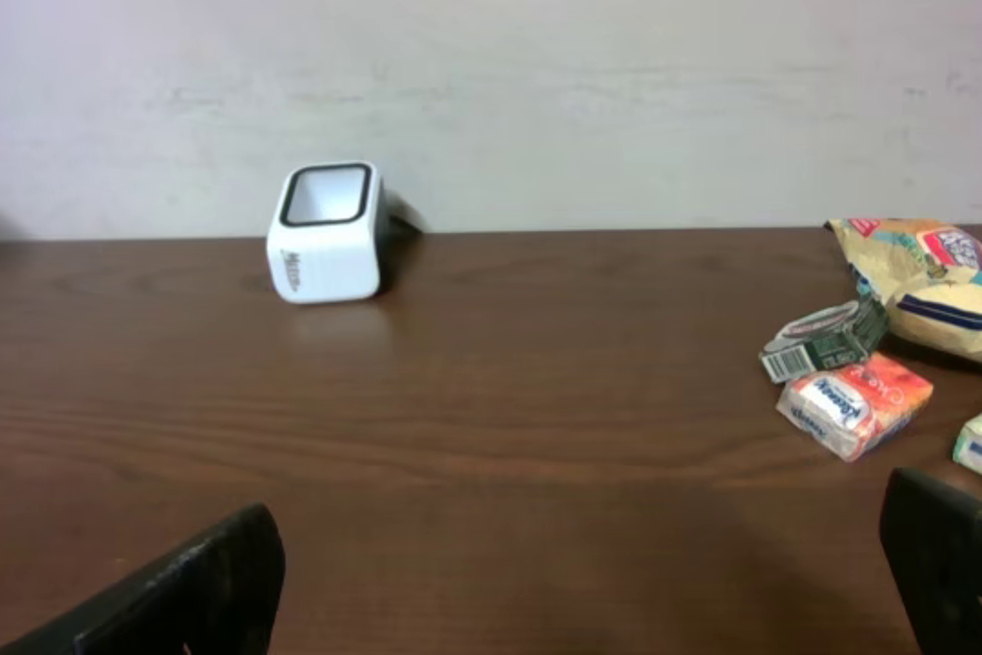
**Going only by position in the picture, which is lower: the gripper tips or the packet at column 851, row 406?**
In the picture, the gripper tips appear lower than the packet at column 851, row 406.

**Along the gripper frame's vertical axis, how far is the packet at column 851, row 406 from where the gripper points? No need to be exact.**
The gripper should go 104mm down.

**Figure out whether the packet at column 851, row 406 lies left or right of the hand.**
I'm going with right.

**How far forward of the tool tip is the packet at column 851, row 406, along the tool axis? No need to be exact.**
Around 205mm to go.

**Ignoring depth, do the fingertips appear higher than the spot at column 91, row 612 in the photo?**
Yes.

